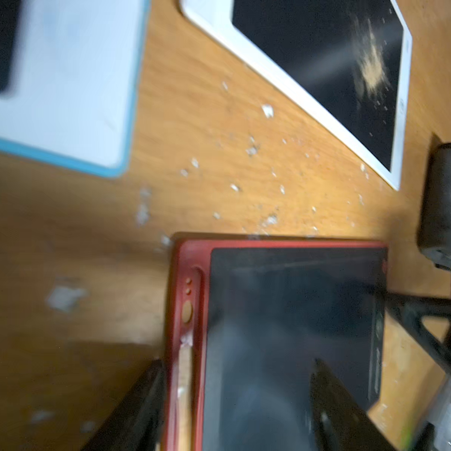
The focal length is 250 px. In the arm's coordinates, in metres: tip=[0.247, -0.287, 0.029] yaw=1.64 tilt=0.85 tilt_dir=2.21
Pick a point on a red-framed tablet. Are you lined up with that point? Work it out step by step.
Red-framed tablet: pixel (190, 280)
Spot straight below the gripper: (206, 354)
Gap right in the image ~ -0.007 m
Gap up in the image ~ 0.031 m
Image right, in the arm's axes = (cos(yaw), sin(yaw)) = (cos(1.64), sin(1.64)) = (-0.069, 0.998)
Image up, in the arm's axes = (-sin(yaw), cos(yaw)) = (-0.998, -0.069)
Move = gap right * image right + gap up * image up = -0.007 * (-0.069, 0.998) + 0.031 * (-0.998, -0.069) = (-0.030, -0.009) m
New position = tip + move = (0.247, -0.287) + (-0.030, -0.009) = (0.217, -0.296) m
Length of the move = sqrt((-0.030)**2 + (-0.009)**2) = 0.031 m
Lined up (within 0.02 m)? 0.031 >= 0.02, so no
